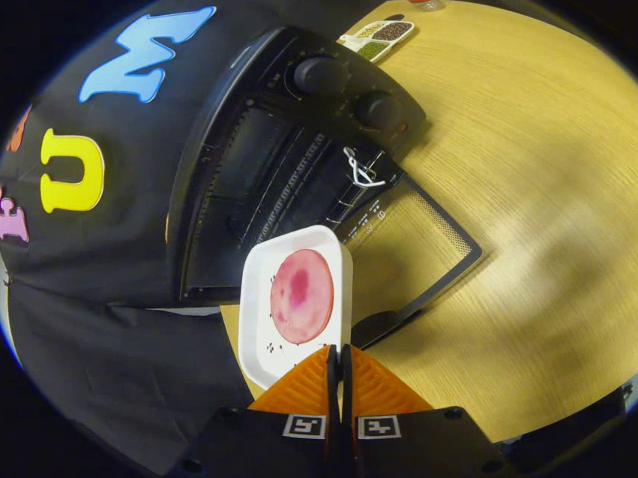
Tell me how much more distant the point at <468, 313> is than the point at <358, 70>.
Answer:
The extra depth of the point at <468, 313> over the point at <358, 70> is 29 mm.
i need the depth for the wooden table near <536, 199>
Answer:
Measured from the camera, the wooden table near <536, 199> is 130 mm away.
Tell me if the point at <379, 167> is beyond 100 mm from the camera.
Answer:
yes
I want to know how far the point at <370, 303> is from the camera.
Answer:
The distance from the camera to the point at <370, 303> comes out to 257 mm.
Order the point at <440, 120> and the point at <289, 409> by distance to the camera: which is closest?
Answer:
Of the point at <289, 409> and the point at <440, 120>, the one nearer the lens is the point at <289, 409>.
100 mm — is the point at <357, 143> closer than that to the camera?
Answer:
no
